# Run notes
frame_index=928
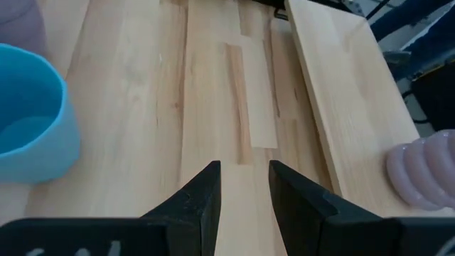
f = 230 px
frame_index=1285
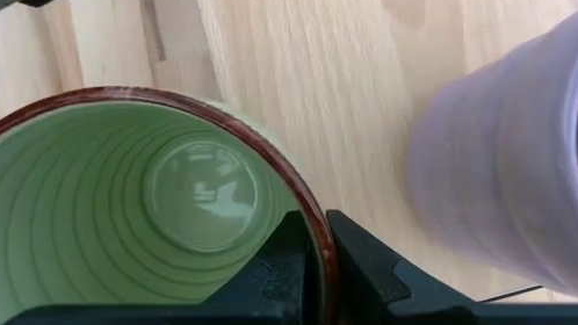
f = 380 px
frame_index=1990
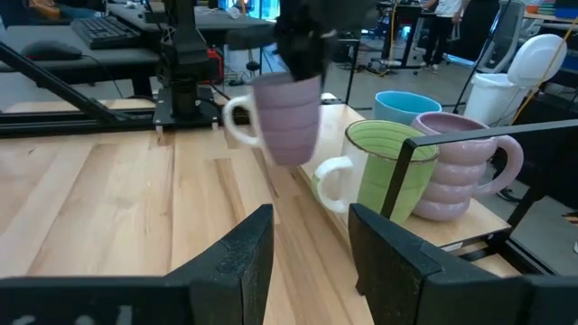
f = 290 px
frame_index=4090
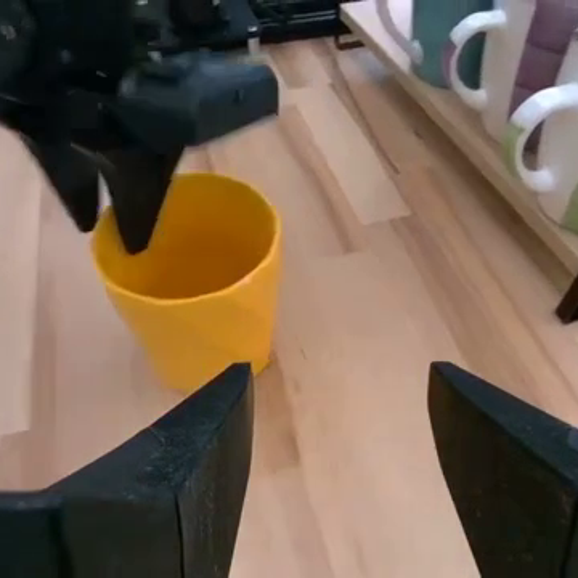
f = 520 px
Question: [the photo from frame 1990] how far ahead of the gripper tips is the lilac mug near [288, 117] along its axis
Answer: Roughly 9.2 inches ahead of the tips.

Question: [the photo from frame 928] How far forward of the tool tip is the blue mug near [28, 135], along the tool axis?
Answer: 4.5 inches ahead.

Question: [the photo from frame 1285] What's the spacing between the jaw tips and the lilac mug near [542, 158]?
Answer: 2.3 inches in a straight line.

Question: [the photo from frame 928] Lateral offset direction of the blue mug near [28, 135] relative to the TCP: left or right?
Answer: Hmm, left.

